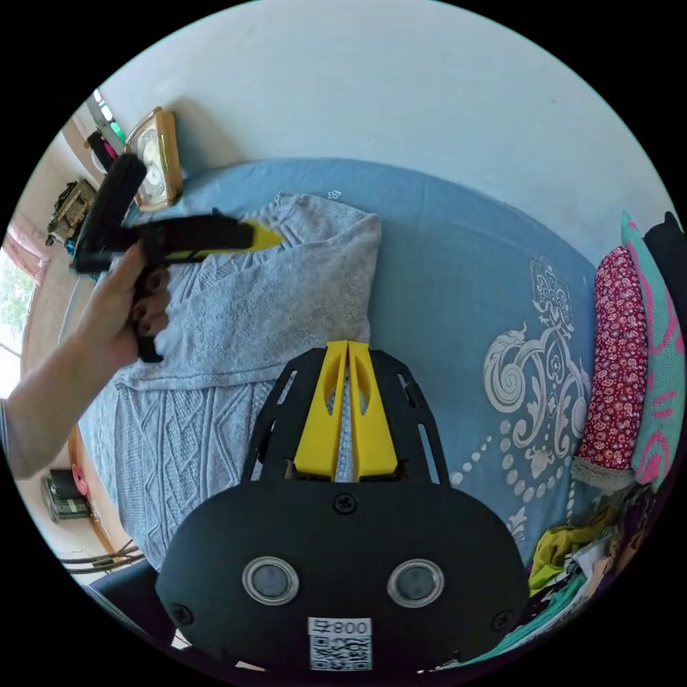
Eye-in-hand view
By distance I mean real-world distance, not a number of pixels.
> Point x=358, y=323 and point x=376, y=188: distance?
0.304 m
> Point x=184, y=349 and point x=446, y=393: distance?
0.403 m
> Point x=361, y=239 and point x=290, y=250: distance?
0.110 m
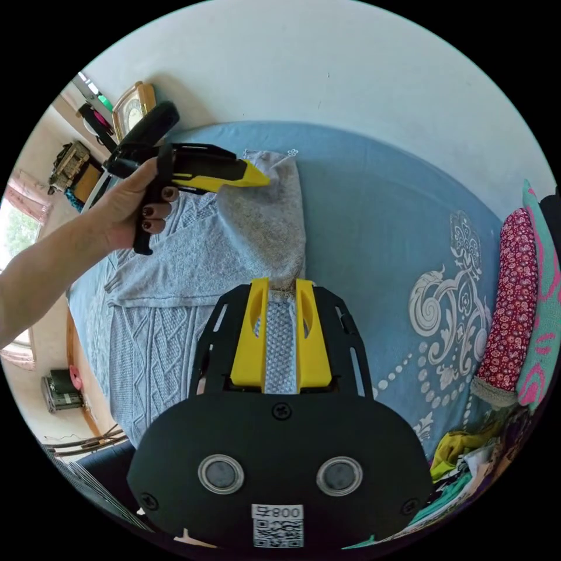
> Point x=423, y=349 and point x=413, y=332: distance?
0.043 m
> Point x=374, y=315 and point x=277, y=338: distance?
0.164 m
> Point x=183, y=347 and point x=421, y=296: distance?
0.456 m
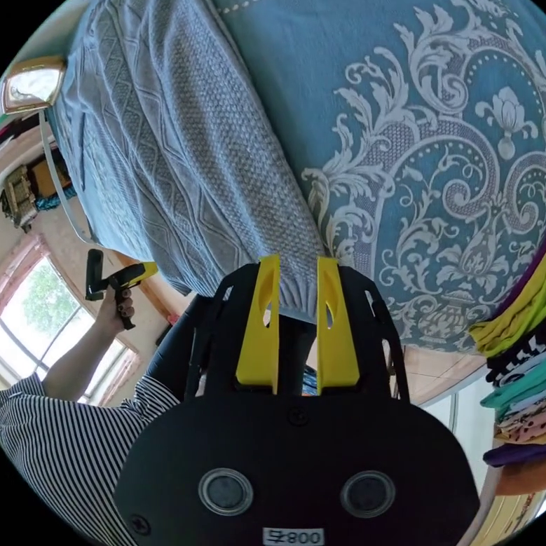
> Point x=395, y=198 and point x=138, y=355: distance?
5.032 m
> Point x=420, y=214 and point x=145, y=133: distance?
0.441 m
> Point x=293, y=236 and point x=422, y=174: distance?
0.178 m
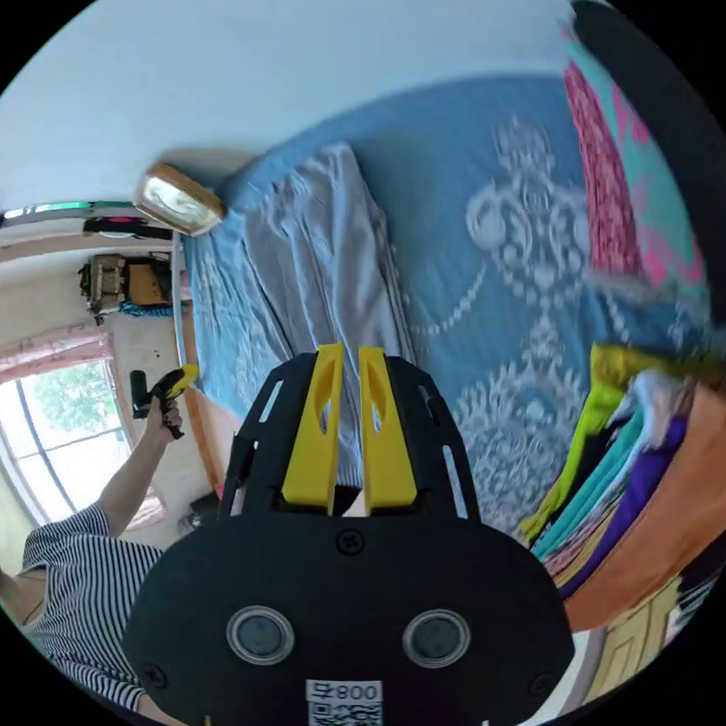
> Point x=481, y=308 and point x=201, y=429: distance?
4.471 m
> Point x=264, y=351 and point x=170, y=323: distance?
3.210 m
> Point x=382, y=532 and point x=262, y=157: distance?
1.105 m
